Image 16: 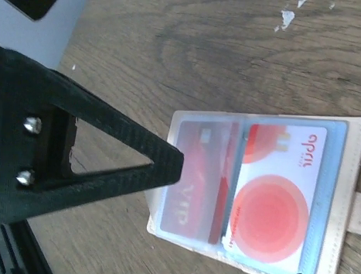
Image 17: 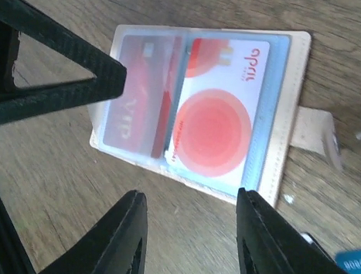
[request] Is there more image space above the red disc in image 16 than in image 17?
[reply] Yes.
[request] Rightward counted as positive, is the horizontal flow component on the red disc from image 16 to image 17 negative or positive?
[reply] Negative.
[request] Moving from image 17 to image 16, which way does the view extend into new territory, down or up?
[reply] Up.
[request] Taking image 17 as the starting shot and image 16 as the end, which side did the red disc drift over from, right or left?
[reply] Left.
